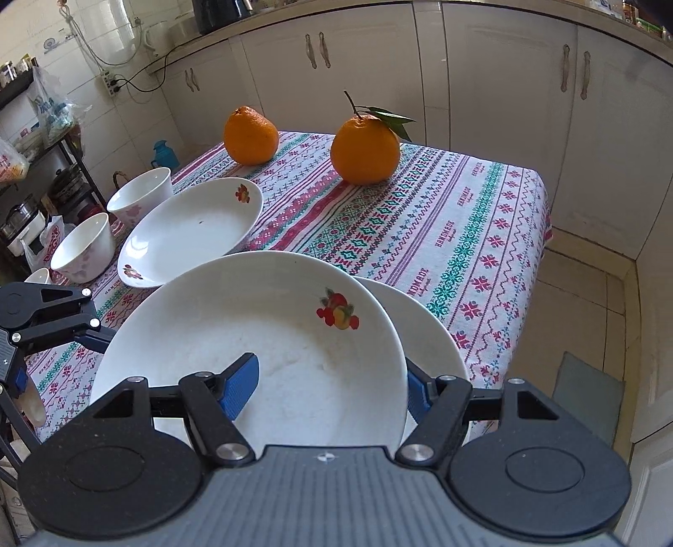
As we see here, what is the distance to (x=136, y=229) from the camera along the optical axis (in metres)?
0.337

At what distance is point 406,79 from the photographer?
2.639 feet

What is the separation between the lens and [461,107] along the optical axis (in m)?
0.773

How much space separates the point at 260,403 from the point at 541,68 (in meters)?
0.959

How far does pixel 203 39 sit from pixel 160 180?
1.191m

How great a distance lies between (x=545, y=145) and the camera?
68.1 centimetres

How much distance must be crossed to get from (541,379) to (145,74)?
7.601 ft

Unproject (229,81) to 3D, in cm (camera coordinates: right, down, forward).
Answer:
(-45.0, -97.0, 119.0)

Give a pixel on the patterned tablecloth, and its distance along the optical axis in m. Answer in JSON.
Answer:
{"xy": [463, 218], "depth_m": 0.290}

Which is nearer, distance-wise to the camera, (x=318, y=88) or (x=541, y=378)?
(x=541, y=378)

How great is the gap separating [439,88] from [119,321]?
98.5 centimetres

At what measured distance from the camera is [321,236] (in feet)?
1.001

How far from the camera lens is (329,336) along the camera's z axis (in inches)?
6.36

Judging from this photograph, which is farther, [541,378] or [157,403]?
[541,378]

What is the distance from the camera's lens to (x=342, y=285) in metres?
0.158

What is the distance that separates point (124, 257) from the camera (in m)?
0.307

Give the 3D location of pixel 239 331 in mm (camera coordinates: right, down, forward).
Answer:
(-51, 25, 180)

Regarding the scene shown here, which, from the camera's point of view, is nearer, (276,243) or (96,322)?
(96,322)
